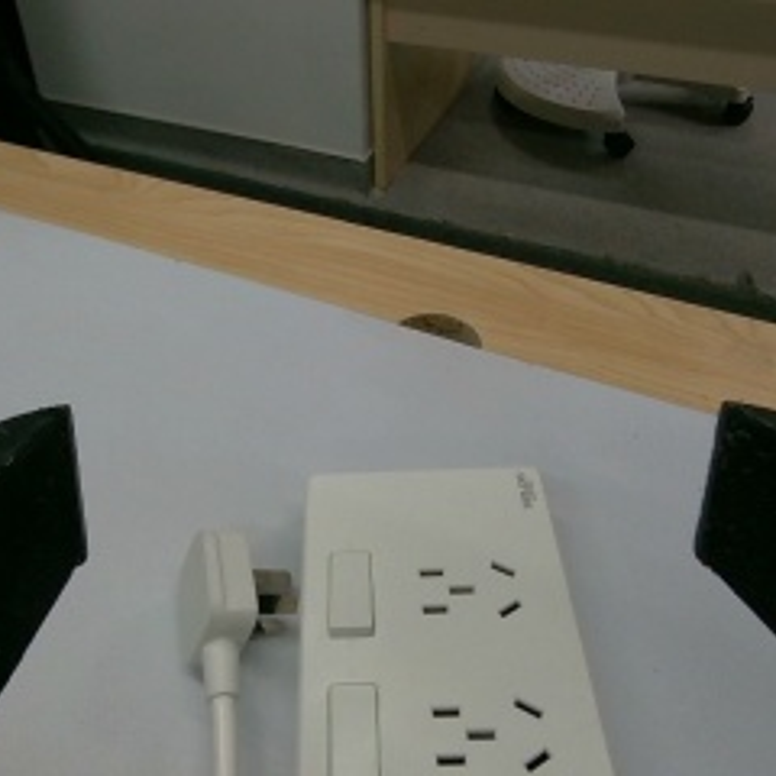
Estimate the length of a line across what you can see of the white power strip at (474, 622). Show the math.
Real span ~ 8.4 cm
Edge pixels: (302, 622), (573, 622)
Span in the image = 573 - 302 = 271 px
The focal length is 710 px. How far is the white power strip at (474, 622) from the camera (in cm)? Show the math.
Distance from the camera = focal length * real span / span in the image = 710 * 8.4 / 271 = 22.0 cm
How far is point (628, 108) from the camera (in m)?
1.86
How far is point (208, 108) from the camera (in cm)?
164.4
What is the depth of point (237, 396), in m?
0.32
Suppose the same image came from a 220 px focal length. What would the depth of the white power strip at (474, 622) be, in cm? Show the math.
Distance from the camera = focal length * real span / span in the image = 220 * 8.4 / 271 = 6.8 cm
